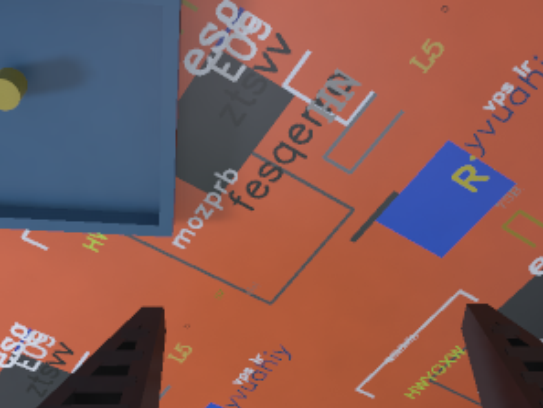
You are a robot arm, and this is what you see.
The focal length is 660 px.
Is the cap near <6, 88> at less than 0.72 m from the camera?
Yes
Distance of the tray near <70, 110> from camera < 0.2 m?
No
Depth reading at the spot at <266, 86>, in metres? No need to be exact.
0.35
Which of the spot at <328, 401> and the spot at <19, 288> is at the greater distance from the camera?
spot at <328, 401>
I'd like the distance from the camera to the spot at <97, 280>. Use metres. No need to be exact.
0.42
